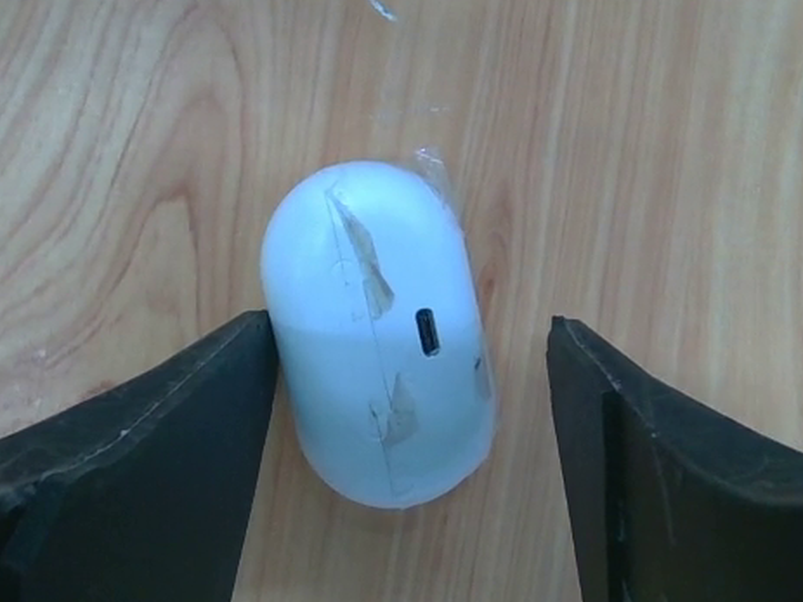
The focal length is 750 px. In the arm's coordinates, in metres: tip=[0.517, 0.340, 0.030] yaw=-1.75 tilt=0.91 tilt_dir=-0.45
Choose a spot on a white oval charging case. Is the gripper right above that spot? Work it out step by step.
White oval charging case: pixel (380, 328)
Going straight down, the gripper lands at: (410, 337)
Error right in the image: about -0.010 m
Error up in the image: about 0.004 m
Image right, in the arm's axes = (cos(yaw), sin(yaw)) = (cos(-1.75), sin(-1.75)) = (-0.178, -0.984)
Image up, in the arm's axes = (-sin(yaw), cos(yaw)) = (0.984, -0.178)
Move = error right * image right + error up * image up = -0.010 * (-0.178, -0.984) + 0.004 * (0.984, -0.178) = (0.006, 0.009) m
Goal = tip + move = (0.517, 0.340) + (0.006, 0.009) = (0.523, 0.349) m
Distance to move = sqrt(0.006^2 + 0.009^2) = 0.011 m
Lined up (within 0.02 m)? 0.011 < 0.02, so yes
